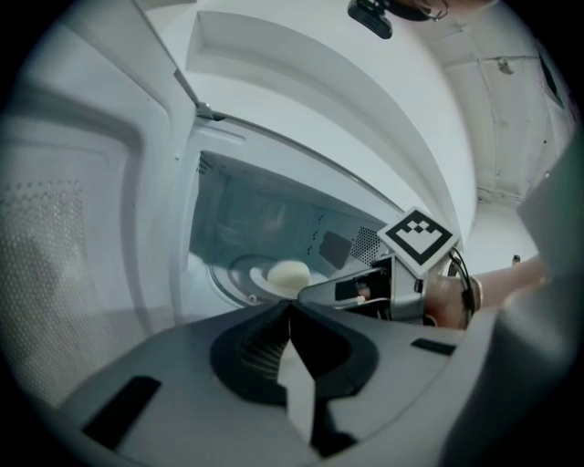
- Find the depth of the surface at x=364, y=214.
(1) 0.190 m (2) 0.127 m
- (1)
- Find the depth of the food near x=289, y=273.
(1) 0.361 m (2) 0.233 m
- (2)
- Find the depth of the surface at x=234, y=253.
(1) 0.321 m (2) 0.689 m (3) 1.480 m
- (1)
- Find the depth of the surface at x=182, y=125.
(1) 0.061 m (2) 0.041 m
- (1)
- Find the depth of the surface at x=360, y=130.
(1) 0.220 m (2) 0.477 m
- (2)
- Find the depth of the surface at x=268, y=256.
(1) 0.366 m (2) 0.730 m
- (1)
